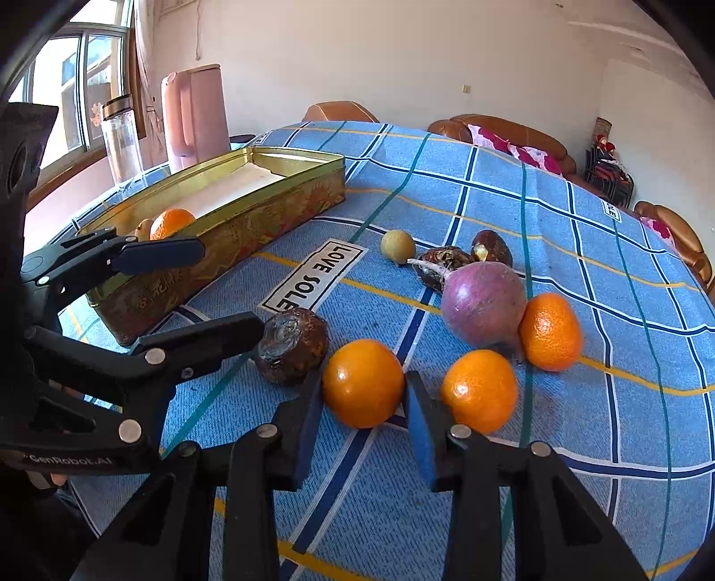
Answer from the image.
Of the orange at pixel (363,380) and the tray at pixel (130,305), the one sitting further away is the tray.
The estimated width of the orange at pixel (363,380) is 3.5 cm.
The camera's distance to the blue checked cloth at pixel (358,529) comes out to 8.4 cm.
